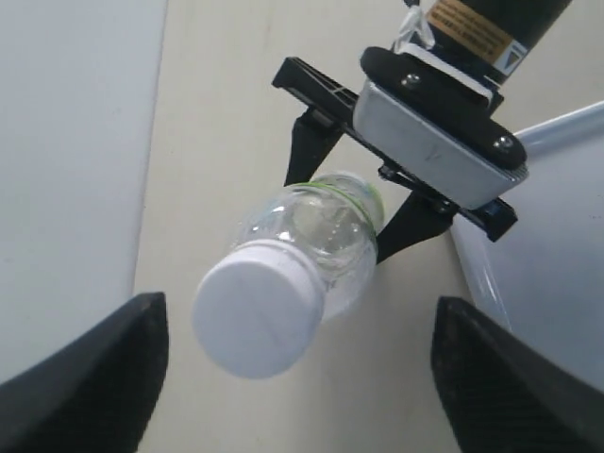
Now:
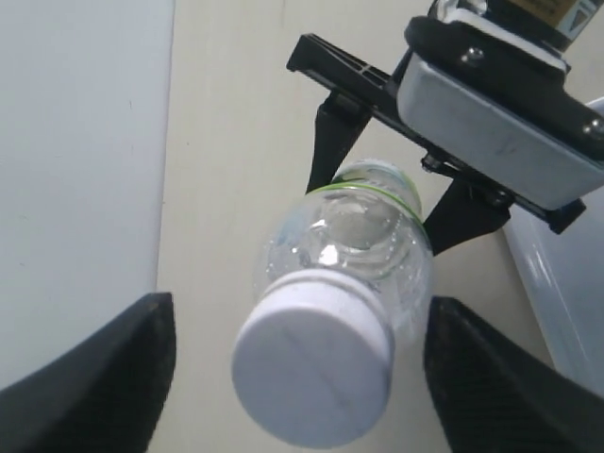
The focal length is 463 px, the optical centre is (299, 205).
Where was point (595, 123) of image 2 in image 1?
[502, 139]
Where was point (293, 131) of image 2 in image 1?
[275, 143]
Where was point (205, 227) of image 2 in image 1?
[188, 227]
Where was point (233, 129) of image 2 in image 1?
[220, 138]
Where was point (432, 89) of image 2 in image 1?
[378, 104]
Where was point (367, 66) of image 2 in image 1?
[341, 88]
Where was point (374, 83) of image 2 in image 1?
[343, 102]
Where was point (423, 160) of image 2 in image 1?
[380, 170]
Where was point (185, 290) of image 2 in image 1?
[165, 285]
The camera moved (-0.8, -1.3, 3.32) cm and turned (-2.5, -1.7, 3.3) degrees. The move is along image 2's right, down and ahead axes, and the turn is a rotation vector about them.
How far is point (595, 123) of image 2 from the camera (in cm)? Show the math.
Match in image 1: (502, 139)
Lens distortion: small
With the camera's turn undone = (502, 139) rotated by (2.5, 1.7, -3.3) degrees = (515, 105)
Shift in x = 515 - 595 = -80 px
Pixels from centre = 515 - 299 = 216 px
Depth = (focal length · move right - pixels from centre · move ahead) / shift = (463 · (-0.8) - 216 · 3.32) / (-80) = (-370.4 - 717.12) / (-80) = -1087.52 / (-80) = 13.6 cm
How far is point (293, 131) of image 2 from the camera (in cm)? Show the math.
Match in image 1: (275, 143)
Lens distortion: small
With the camera's turn undone = (275, 143) rotated by (2.5, 1.7, -3.3) degrees = (285, 124)
Shift in x = 285 - 293 = -8 px, too small to triangulate
Estimated depth ≈ 39.1 cm
